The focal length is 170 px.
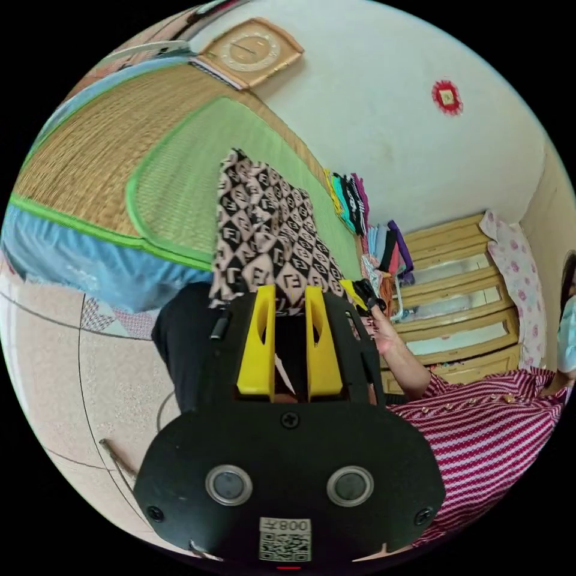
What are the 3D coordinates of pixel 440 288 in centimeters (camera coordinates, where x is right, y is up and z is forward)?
(163.0, 4.2, 138.6)

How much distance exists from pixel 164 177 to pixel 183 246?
140 millimetres

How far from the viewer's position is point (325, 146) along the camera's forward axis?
87.1cm

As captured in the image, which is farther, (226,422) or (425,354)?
(425,354)

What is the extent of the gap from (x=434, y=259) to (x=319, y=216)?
1647mm

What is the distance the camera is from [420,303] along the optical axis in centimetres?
152.3

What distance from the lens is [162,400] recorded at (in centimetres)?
51.4

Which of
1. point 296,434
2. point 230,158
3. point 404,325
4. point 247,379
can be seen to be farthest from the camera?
point 404,325

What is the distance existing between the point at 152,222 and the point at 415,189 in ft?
5.911

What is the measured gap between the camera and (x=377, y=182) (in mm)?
1116

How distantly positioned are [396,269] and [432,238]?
2.430ft

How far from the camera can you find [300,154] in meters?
0.754

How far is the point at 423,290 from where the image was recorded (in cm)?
151.8

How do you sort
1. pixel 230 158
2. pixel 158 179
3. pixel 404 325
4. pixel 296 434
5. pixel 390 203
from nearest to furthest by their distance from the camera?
pixel 296 434, pixel 158 179, pixel 230 158, pixel 390 203, pixel 404 325

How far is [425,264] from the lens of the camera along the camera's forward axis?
4.985 ft

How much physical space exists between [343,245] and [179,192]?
2.940 ft

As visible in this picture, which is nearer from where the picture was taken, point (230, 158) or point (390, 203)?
point (230, 158)

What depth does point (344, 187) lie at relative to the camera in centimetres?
96.9

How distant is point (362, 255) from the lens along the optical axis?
132.1 centimetres

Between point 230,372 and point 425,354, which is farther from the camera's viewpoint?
point 425,354

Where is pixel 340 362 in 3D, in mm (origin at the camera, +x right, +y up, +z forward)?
(23, -32, 72)

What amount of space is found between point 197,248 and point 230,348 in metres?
0.219

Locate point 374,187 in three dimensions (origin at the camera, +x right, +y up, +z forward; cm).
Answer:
(72.2, 90.2, 116.8)
